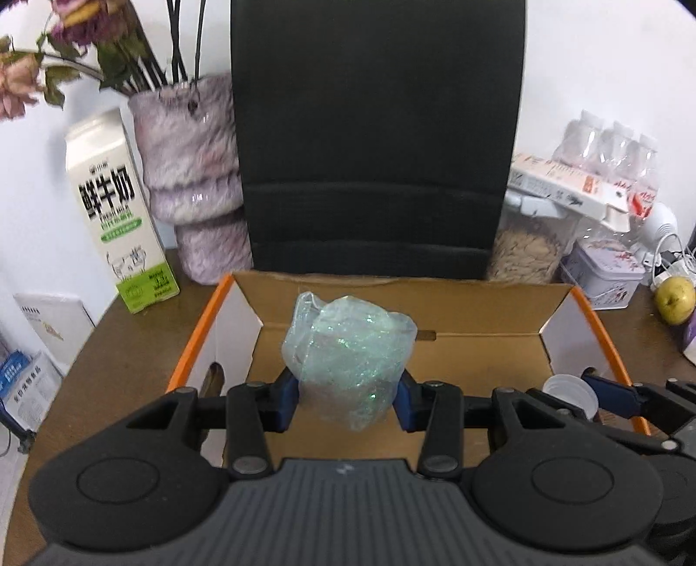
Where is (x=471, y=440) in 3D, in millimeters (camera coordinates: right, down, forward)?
(99, 118, 223)

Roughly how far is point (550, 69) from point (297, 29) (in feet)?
1.005

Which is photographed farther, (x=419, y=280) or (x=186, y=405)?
(x=419, y=280)

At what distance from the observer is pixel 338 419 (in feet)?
0.414

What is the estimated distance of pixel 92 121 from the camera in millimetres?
228

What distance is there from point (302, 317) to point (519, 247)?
0.963 feet

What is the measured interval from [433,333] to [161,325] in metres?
0.296

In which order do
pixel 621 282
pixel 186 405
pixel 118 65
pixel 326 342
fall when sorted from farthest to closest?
pixel 621 282 → pixel 118 65 → pixel 326 342 → pixel 186 405

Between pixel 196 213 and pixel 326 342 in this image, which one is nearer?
pixel 326 342

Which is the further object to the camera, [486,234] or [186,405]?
[486,234]

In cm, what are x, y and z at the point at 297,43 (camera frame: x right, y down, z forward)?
(-4.0, -20.4, 21.1)

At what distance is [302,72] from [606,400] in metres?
0.328

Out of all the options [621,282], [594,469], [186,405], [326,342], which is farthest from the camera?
[621,282]

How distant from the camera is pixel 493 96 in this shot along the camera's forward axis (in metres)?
0.217

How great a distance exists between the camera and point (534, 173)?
0.276 metres

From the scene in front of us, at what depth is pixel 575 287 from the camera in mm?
255

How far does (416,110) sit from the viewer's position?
0.240 metres

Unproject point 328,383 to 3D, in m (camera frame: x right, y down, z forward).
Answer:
(-0.007, 0.035, 0.119)

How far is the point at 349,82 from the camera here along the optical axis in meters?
0.231

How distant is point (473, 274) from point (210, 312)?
0.881 ft

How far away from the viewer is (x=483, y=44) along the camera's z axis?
18.9 centimetres

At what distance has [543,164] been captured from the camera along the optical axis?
0.302 metres

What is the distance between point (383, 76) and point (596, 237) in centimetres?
35.5
